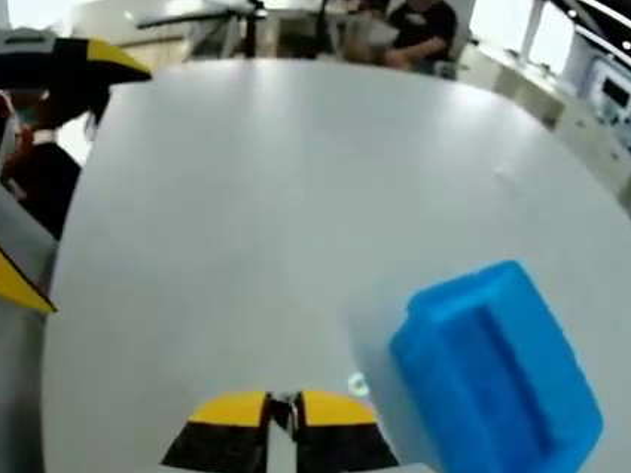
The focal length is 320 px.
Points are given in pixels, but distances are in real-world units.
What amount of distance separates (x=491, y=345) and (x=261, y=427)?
8.64 inches

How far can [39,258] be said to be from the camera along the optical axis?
0.627 ft

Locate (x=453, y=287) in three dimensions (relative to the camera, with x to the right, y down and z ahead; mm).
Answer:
(91, 33, 191)

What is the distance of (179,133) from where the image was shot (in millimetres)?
353

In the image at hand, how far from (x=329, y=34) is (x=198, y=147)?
191.5cm

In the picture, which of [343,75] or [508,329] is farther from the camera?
[343,75]

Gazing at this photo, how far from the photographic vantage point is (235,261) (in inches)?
9.41

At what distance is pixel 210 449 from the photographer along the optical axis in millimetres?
60

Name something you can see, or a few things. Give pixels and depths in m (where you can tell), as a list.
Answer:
- container (493, 383): 0.198 m
- tweezers (280, 414)
- washer (354, 383): 0.190 m

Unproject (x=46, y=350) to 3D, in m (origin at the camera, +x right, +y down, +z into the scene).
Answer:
(-0.185, 0.082, 0.150)

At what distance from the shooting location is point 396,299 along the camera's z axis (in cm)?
24.3

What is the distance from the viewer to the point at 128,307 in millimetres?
192

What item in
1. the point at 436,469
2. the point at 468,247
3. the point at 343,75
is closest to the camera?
the point at 436,469

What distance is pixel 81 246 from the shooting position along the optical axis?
8.46 inches

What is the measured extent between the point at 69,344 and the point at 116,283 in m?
0.062

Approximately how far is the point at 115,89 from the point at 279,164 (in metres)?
0.377

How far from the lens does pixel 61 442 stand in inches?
4.49

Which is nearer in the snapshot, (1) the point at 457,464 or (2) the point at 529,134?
(1) the point at 457,464
